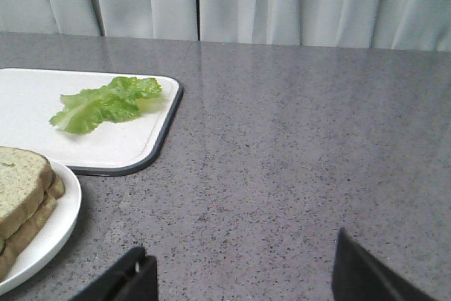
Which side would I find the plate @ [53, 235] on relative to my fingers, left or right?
left
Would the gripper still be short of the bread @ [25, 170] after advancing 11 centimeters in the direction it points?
Yes
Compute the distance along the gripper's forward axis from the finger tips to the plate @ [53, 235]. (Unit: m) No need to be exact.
0.19
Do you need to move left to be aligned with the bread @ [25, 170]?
Yes
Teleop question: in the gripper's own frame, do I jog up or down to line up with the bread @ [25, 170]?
down
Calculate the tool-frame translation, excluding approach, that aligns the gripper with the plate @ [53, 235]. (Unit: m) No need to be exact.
left: 0.16; down: 0.10
